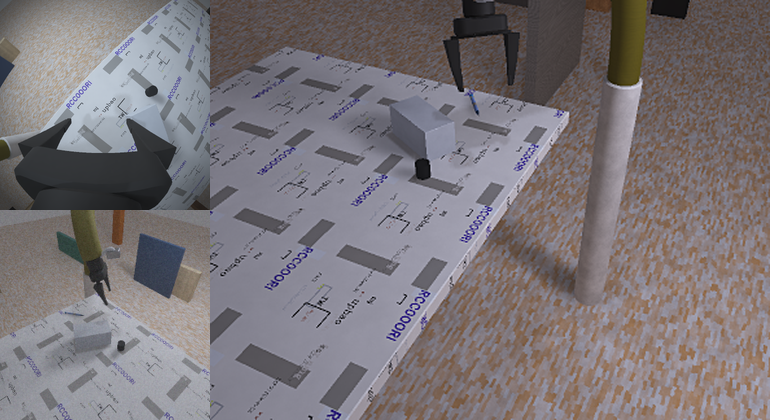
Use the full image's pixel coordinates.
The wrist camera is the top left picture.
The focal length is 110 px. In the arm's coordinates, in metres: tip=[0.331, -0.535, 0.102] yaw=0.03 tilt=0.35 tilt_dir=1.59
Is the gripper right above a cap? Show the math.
Cap: pixel (151, 91)
Spot straight below the gripper: (101, 117)
Error right in the picture ≈ 0.136 m
Error up in the picture ≈ 0.068 m
Picture right, in the arm's axes = (cos(yaw), sin(yaw)) = (cos(0.03), sin(0.03)) = (1.000, 0.030)
Picture up, in the arm's axes = (-sin(yaw), cos(yaw)) = (-0.030, 1.000)
Move = error right · picture right + error up · picture up = 0.136 · (1.000, 0.030) + 0.068 · (-0.030, 1.000) = (0.134, 0.072) m
New position = tip + move = (0.331, -0.535) + (0.134, 0.072) = (0.465, -0.463) m
Length of the move = √(0.134² + 0.072²) = 0.152 m
Lined up (within 0.02 m)? 0.152 ≥ 0.02, so no
